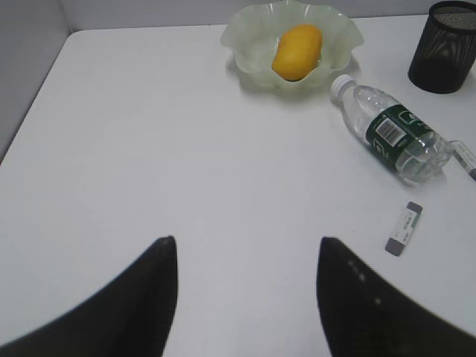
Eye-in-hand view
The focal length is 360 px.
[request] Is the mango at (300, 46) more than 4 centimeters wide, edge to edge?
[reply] Yes
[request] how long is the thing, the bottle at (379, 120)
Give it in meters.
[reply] 0.177 meters
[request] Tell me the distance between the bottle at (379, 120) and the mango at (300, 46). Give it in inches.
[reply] 7.1 inches
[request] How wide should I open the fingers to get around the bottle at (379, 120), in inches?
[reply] 2.2 inches
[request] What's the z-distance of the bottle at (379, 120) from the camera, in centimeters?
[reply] 43.4 centimeters
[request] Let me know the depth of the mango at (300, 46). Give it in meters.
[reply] 0.543 meters
